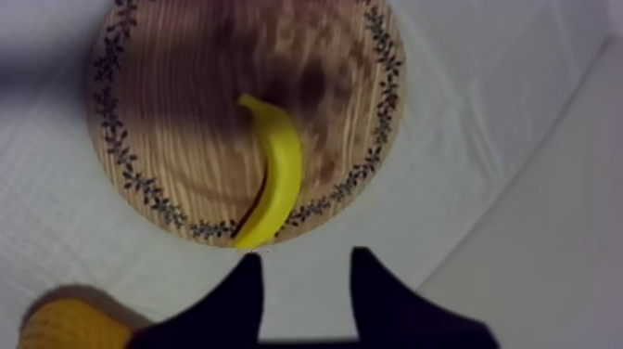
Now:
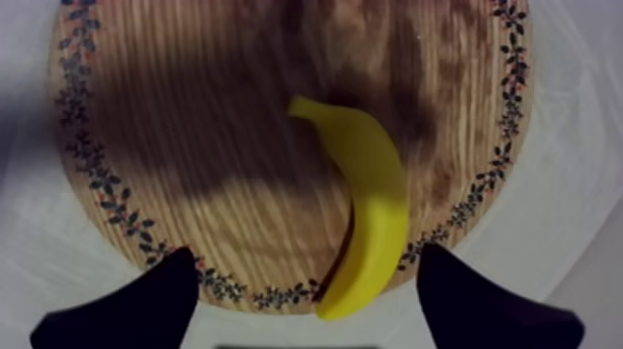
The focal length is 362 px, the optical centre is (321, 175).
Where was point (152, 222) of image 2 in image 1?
[136, 157]
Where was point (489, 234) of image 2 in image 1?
[362, 215]
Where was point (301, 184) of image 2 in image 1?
[235, 150]
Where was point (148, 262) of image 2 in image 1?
[125, 186]
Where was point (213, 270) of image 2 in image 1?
[168, 200]
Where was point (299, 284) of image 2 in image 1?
[223, 222]
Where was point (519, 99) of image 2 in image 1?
[389, 118]
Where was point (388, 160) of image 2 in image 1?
[292, 139]
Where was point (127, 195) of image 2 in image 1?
[124, 135]
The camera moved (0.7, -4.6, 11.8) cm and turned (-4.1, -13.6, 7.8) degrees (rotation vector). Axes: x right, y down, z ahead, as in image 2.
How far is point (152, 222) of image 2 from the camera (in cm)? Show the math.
Same point in image 1: (136, 157)
Lens distortion: too large to triangulate
Depth by eye: about 19.3 cm
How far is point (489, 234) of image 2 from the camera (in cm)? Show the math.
Same point in image 1: (362, 215)
Lens distortion: too large to triangulate
Depth by eye: about 28.4 cm
